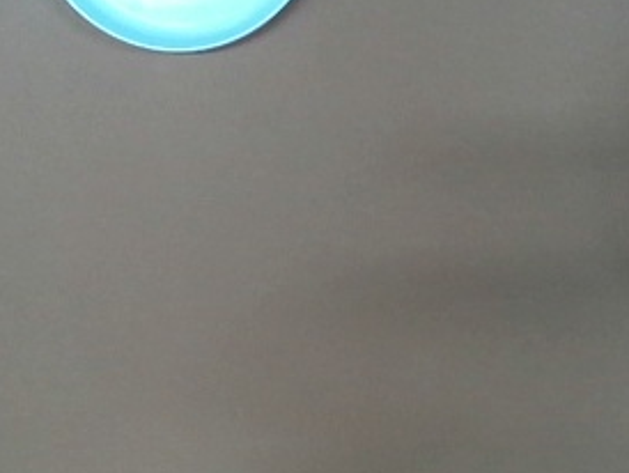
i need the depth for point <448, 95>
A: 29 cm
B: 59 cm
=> B
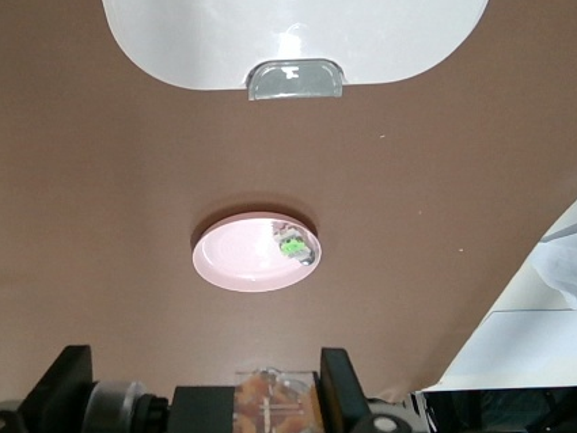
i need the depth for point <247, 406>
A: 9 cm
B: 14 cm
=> B
